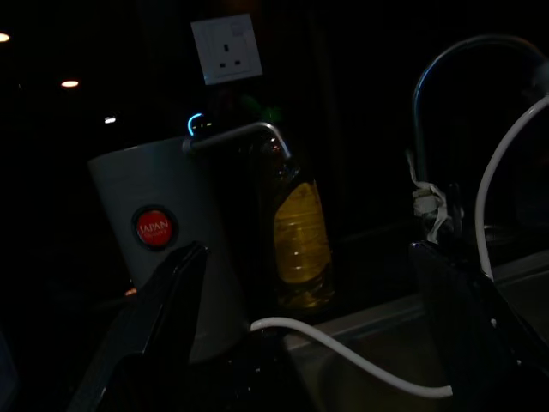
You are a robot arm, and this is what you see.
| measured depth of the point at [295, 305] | 46.3 cm |
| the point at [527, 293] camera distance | 46.9 cm |
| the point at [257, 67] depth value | 46.9 cm |
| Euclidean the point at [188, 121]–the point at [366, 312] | 34.3 cm |
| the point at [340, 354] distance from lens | 39.8 cm |
